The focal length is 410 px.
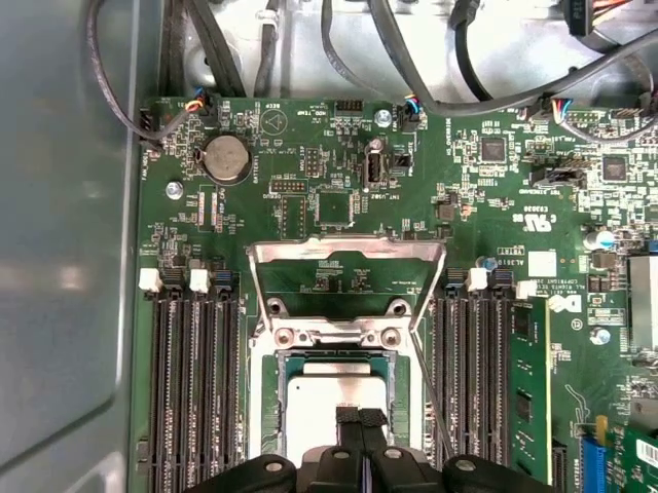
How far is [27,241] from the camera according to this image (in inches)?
4.62

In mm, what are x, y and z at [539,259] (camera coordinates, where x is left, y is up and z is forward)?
(-97, -3, 186)

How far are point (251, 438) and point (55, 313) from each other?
95 millimetres

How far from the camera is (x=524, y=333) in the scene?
0.17m

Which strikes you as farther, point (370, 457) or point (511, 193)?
point (511, 193)

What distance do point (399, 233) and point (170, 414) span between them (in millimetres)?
128

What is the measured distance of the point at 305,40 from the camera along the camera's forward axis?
0.672ft

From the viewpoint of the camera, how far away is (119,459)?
0.566 feet

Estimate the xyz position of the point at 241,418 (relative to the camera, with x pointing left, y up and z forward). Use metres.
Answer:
(0.038, -0.073, 0.177)

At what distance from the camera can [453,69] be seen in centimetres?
20.5

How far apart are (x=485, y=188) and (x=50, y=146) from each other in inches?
6.75

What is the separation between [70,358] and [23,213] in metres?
0.05

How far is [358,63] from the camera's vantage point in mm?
204

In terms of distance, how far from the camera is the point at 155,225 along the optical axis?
18.3 centimetres

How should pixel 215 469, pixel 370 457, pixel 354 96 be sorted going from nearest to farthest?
pixel 370 457
pixel 215 469
pixel 354 96

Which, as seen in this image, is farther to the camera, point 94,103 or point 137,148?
point 137,148

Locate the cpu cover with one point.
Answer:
(350, 249)

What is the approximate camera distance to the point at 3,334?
10.9 cm

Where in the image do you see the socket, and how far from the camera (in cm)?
(425, 380), 18.0 cm
